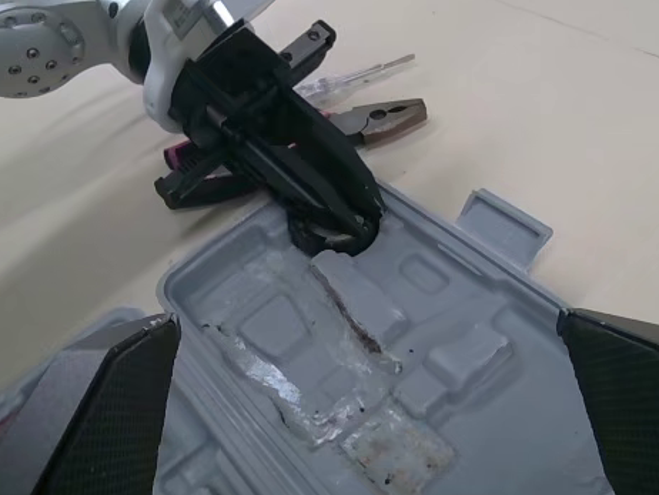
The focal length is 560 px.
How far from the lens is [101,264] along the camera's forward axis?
0.292 m

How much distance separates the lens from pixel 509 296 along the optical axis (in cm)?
22.8

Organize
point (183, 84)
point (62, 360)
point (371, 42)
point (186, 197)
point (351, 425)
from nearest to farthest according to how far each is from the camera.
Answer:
point (62, 360)
point (351, 425)
point (183, 84)
point (186, 197)
point (371, 42)

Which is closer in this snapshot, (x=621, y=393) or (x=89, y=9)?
(x=621, y=393)

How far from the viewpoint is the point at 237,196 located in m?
0.301

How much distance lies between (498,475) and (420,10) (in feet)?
1.032

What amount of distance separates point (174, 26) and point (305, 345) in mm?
138

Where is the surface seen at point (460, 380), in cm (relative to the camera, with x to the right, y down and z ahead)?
(4.9, 5.0, 20.9)

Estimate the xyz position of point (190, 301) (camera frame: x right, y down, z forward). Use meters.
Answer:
(-0.066, 0.026, 0.261)

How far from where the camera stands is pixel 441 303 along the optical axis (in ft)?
0.765

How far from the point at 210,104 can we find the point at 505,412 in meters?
0.175

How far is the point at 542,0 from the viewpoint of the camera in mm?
372

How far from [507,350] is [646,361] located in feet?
0.468

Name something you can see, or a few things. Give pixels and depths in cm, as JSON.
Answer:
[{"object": "black tape roll", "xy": [334, 236], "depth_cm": 25.7}]

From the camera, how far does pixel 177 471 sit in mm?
206

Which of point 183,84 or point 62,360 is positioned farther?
point 183,84

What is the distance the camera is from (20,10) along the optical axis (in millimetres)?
239

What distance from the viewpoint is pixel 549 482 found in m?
0.183
